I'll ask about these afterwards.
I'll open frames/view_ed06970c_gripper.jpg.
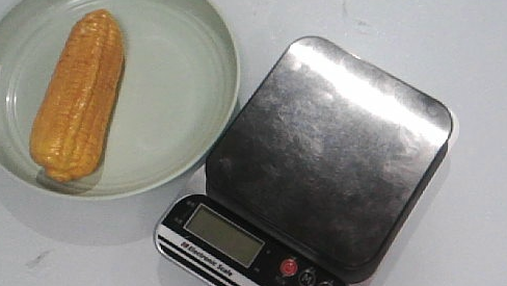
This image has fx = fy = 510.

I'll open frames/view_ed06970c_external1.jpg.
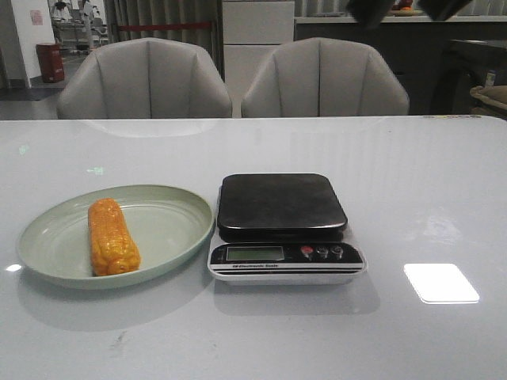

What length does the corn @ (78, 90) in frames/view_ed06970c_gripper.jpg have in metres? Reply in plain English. The estimated length of the corn @ (78, 90) in frames/view_ed06970c_gripper.jpg is 0.133 meters.
